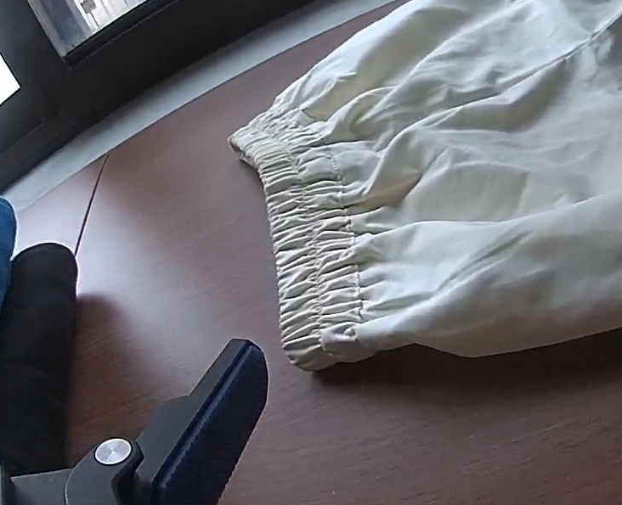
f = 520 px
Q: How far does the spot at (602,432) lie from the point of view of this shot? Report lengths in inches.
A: 5.7 in or so.
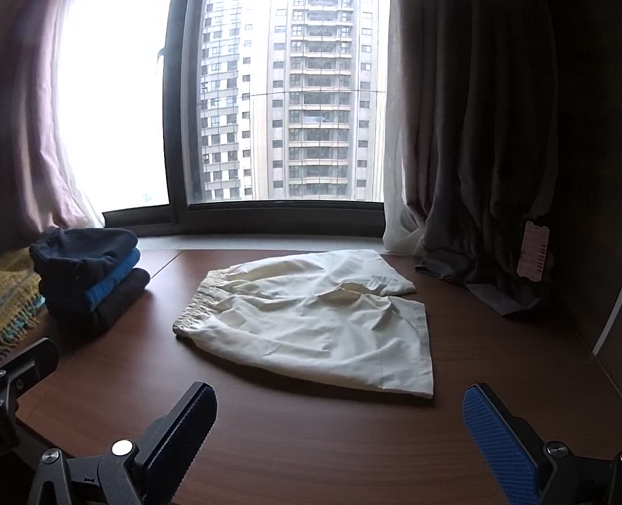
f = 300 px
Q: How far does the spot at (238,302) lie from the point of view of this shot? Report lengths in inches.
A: 20.8 in or so.
